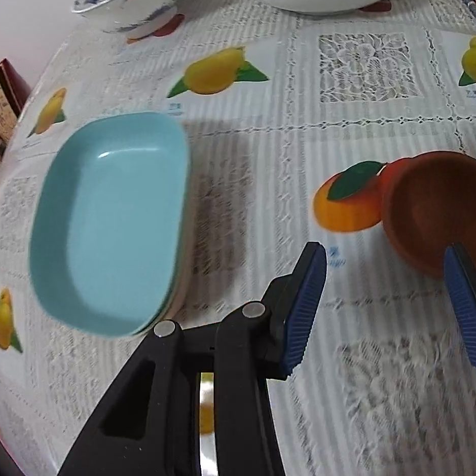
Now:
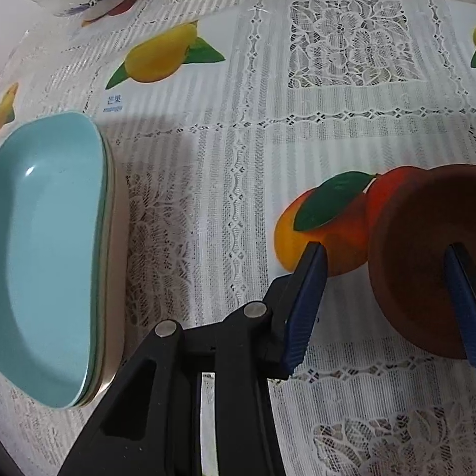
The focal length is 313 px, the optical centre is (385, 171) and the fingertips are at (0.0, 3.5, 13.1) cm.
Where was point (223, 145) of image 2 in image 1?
[273, 142]
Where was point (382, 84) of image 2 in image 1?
[390, 100]
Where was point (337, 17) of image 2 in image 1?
[355, 48]
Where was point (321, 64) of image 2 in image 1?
[344, 84]
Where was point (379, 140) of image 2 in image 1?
[388, 139]
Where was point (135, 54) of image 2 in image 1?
[191, 71]
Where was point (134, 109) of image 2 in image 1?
[194, 114]
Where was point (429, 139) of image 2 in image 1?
[425, 139]
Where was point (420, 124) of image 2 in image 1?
[418, 129]
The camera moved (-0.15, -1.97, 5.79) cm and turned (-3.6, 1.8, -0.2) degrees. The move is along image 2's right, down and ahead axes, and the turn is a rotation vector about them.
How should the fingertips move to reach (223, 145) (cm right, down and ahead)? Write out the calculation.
Same point in image 1: (273, 142)
Lens distortion: too large to triangulate
Depth by eye ≈ 14.1 cm
Right of the camera ≈ -8.0 cm
Down from the camera ≈ -1.3 cm
From the fingertips = (right, down, depth) − fingertips = (-8.0, -1.3, 14.1) − (0.0, 3.5, 13.1) = (-8.0, -4.8, 1.0) cm
Between the fingers? no
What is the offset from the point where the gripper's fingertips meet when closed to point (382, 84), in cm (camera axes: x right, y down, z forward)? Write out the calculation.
Same point in image 1: (390, 100)
Lens distortion: small
Without the rotation = (390, 100) rotated by (3.6, -1.8, 0.2) degrees = (380, 79)
Disparity in y = 79 − 84 = -5 px, too small to triangulate
Depth by eye ≈ 17.1 cm
Right of the camera ≈ -0.1 cm
Down from the camera ≈ -4.9 cm
From the fingertips = (right, down, depth) − fingertips = (-0.1, -4.9, 17.1) − (0.0, 3.5, 13.1) = (-0.1, -8.4, 4.0) cm
Between the fingers? no
